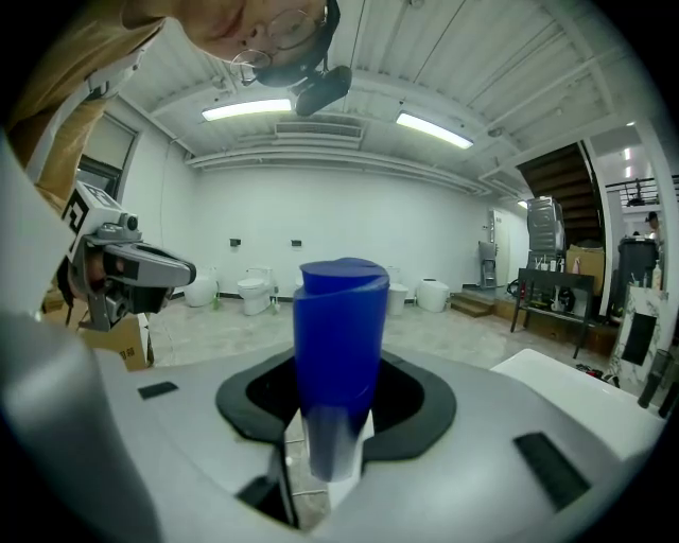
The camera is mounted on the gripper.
The surface at 256,334 sits 1.54m from the camera.
Seen from the camera, the surface at 465,307 lies at a depth of 2.27m.
The surface at 465,307 and the surface at 394,121 are 3.08m apart.
